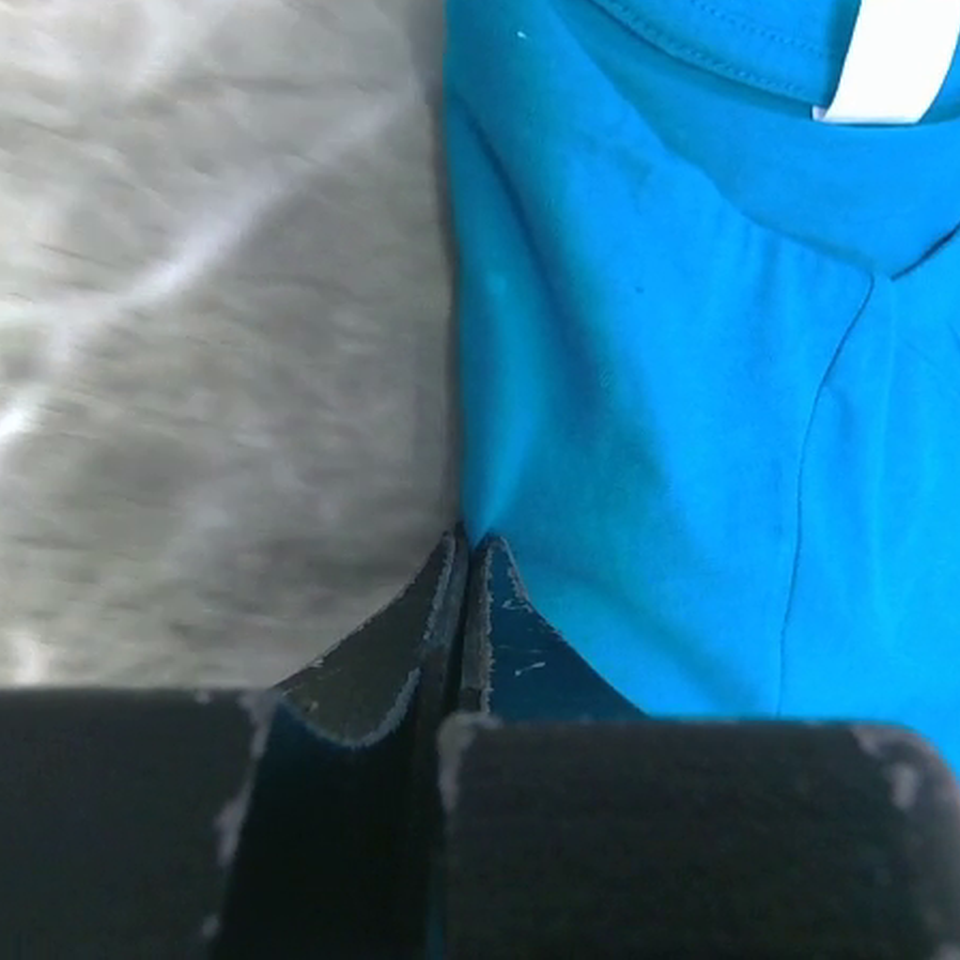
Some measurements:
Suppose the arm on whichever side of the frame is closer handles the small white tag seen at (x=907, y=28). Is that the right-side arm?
Yes.
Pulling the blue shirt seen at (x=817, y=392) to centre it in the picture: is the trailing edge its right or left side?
Right.
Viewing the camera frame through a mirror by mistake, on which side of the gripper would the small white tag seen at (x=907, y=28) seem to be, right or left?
Left.
